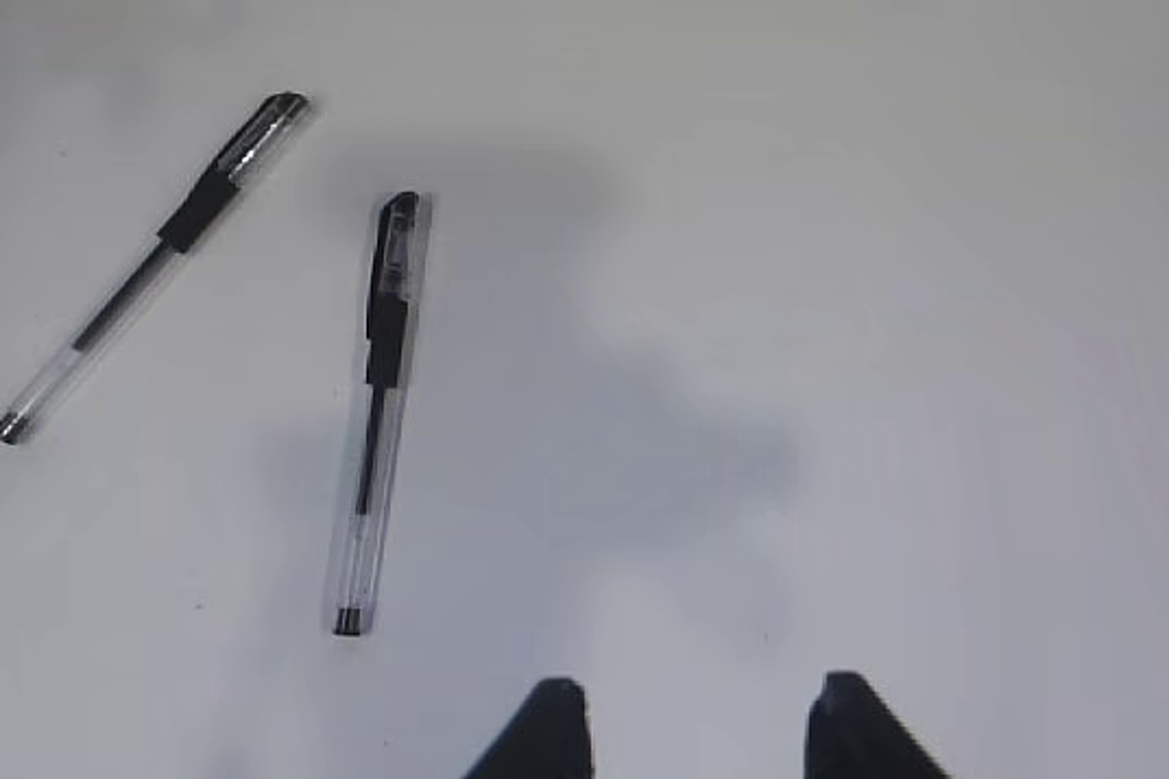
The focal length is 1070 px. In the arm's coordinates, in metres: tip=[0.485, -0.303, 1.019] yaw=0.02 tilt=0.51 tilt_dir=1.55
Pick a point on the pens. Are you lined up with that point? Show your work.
Pens: at (374, 435)
Spot straight below the gripper: (662, 618)
Offset right in the picture: about -0.096 m
Offset up in the picture: about 0.061 m
Picture right, in the arm's axes = (cos(yaw), sin(yaw)) = (cos(0.02), sin(0.02)) = (1.000, 0.020)
Picture up, in the arm's axes = (-sin(yaw), cos(yaw)) = (-0.020, 1.000)
Move = offset right * picture right + offset up * picture up = -0.096 * (1.000, 0.020) + 0.061 * (-0.020, 1.000) = (-0.097, 0.059) m
Target = tip + move = (0.485, -0.303) + (-0.097, 0.059) = (0.388, -0.244) m
Length of the move = sqrt((-0.097)^2 + 0.059^2) = 0.114 m
Lined up (within 0.02 m)? 0.114 >= 0.02, so no
